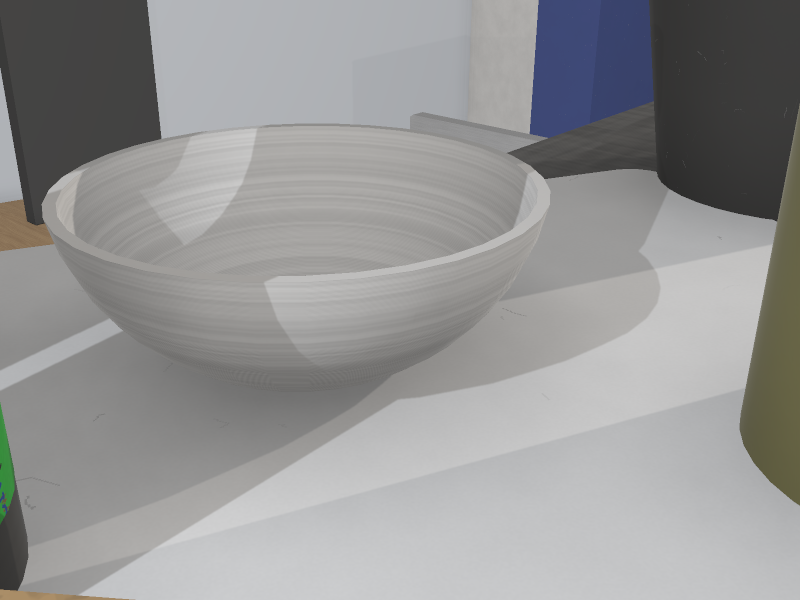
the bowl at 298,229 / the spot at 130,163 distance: 5.2 centimetres
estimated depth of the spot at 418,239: 26.5 centimetres
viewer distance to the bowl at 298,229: 27.4 centimetres
